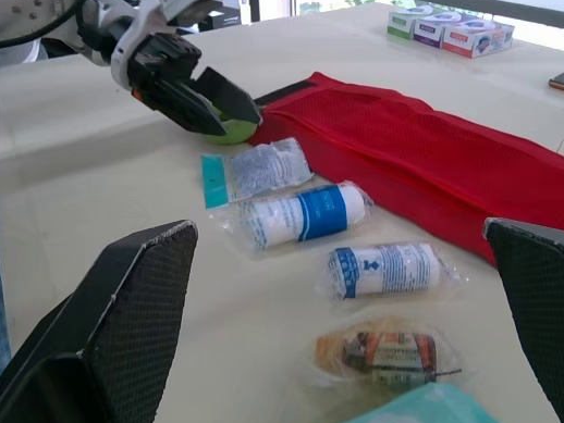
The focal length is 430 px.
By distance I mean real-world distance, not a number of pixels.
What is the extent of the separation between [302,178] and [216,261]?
0.350 feet

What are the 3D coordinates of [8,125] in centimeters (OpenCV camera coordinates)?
(-30.5, -9.6, 48.0)

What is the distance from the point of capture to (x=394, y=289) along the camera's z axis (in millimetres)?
258

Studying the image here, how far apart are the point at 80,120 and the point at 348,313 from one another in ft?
1.271

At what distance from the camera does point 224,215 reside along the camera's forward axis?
333 millimetres

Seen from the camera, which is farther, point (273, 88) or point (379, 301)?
point (273, 88)

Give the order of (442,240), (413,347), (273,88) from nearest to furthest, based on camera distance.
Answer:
(413,347), (442,240), (273,88)

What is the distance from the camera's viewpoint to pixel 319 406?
0.677ft

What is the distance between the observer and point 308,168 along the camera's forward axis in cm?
35.8

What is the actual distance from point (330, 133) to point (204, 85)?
0.123m

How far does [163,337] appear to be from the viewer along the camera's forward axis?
3.18 inches

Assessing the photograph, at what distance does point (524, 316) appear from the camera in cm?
8.4

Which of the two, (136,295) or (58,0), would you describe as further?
(58,0)

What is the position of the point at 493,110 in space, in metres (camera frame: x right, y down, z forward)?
(0.231, -0.110, 0.453)

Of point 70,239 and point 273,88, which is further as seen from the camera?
point 273,88

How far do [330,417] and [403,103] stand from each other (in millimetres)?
329

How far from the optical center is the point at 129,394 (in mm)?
66

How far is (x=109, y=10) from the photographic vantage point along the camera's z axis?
1.141ft

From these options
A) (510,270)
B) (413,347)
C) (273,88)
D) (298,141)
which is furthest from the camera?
(273,88)

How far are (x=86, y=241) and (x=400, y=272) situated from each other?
0.224 meters

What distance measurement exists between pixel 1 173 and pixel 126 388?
414mm

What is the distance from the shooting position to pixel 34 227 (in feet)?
1.093

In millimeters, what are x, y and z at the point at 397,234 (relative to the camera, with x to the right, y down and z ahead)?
(84, 17, 306)
